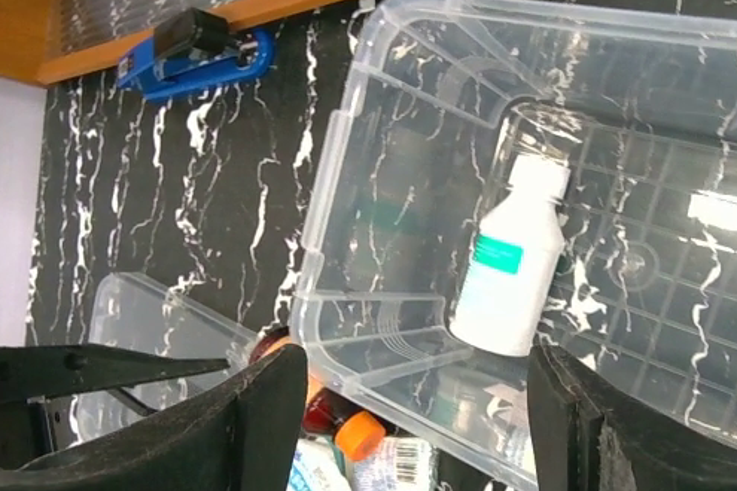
(1) To approach the white bottle @ (517,246) from its side facing toward the gripper, should you come in from the left or right, in the camera's view?
Solution: left
(2) To shift the view from the white bottle @ (517,246) toward the white gauze packet @ (395,481), should the camera pan right or left?
Solution: left
